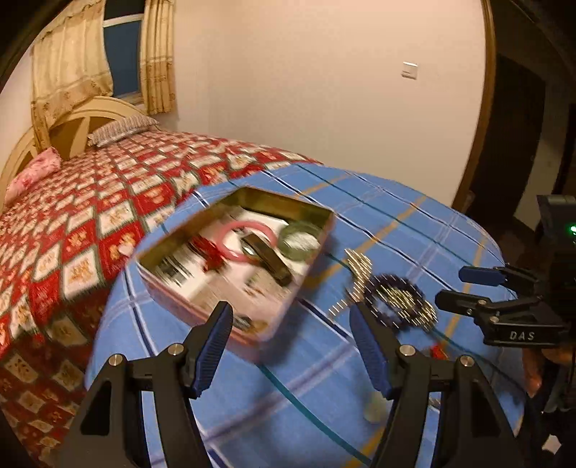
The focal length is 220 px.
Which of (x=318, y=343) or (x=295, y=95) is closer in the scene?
(x=318, y=343)

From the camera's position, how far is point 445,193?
1.034 meters

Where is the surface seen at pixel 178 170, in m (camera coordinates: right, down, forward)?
(-0.275, -0.192, 0.471)

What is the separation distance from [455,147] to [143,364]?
1.384m

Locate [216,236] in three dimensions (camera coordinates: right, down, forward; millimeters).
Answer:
(-94, -15, 273)

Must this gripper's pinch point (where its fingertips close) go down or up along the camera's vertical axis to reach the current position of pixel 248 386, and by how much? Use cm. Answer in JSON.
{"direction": "down", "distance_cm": 7.4}

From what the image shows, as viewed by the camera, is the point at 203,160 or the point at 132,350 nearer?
the point at 132,350

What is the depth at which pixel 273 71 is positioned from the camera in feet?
4.233

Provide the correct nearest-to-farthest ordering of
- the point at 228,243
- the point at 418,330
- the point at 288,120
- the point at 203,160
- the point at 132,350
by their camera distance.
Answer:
the point at 132,350, the point at 418,330, the point at 228,243, the point at 203,160, the point at 288,120

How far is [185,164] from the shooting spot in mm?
499

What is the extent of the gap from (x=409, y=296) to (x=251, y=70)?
1.988 m

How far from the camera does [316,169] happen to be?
1.516ft

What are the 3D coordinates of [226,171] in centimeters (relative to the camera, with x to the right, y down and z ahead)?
(-14.3, -17.3, 46.6)

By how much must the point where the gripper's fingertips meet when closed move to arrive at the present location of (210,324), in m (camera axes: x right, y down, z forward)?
(-0.035, -0.001, -0.041)

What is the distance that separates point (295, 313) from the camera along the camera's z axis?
211 millimetres

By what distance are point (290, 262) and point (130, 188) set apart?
0.448m

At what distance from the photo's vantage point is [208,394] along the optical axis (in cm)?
13.5

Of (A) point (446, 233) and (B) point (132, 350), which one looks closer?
(B) point (132, 350)

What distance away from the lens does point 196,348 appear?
0.074m

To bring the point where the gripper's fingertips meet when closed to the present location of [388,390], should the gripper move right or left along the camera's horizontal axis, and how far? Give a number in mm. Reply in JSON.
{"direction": "right", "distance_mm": 34}

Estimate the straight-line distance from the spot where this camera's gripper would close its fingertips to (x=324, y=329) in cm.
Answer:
8.5

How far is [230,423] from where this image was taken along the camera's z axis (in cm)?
11.9

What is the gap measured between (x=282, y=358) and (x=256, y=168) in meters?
0.441

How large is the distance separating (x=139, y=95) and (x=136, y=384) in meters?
2.351

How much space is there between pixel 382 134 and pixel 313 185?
1.032 metres

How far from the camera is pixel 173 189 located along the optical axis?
39.9 centimetres

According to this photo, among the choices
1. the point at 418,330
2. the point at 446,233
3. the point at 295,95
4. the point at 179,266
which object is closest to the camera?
the point at 418,330
